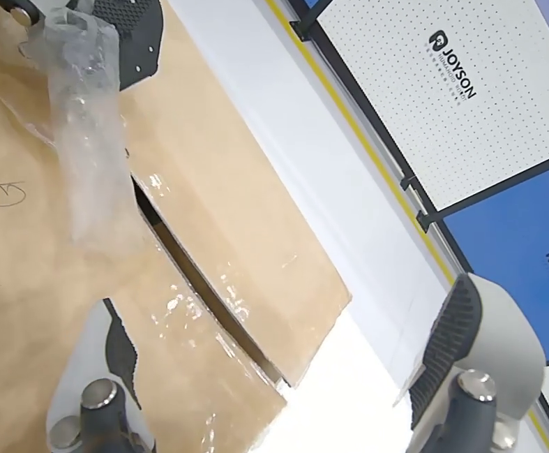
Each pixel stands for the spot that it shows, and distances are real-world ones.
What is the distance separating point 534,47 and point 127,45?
2.23m

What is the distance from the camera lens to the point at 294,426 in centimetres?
37.4

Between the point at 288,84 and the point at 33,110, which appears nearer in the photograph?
the point at 33,110

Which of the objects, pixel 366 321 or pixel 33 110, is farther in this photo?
pixel 366 321

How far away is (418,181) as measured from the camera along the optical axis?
2342 millimetres

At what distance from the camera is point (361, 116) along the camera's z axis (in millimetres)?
2341

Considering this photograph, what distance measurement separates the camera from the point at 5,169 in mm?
152

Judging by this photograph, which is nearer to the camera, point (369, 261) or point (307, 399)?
point (307, 399)

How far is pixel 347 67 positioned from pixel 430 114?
61.6 centimetres

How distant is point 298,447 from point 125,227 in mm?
339

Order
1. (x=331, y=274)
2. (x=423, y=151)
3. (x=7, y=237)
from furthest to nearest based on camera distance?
(x=423, y=151), (x=331, y=274), (x=7, y=237)

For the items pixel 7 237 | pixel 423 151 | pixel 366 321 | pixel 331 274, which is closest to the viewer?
pixel 7 237

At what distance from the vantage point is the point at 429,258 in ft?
7.23

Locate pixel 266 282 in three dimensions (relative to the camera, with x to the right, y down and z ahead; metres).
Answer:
(-0.007, 0.038, 0.213)

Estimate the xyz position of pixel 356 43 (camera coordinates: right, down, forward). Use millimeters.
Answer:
(498, -1123, 2158)

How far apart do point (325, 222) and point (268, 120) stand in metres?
0.55

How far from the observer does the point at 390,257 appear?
188.6 cm

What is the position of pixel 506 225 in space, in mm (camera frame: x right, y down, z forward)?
(1544, 5, 2140)

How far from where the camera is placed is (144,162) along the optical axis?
7.63 inches

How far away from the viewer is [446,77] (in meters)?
1.96

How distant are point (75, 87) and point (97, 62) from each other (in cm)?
1.4

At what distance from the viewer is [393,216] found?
2096 millimetres

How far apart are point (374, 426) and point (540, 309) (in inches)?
101.27
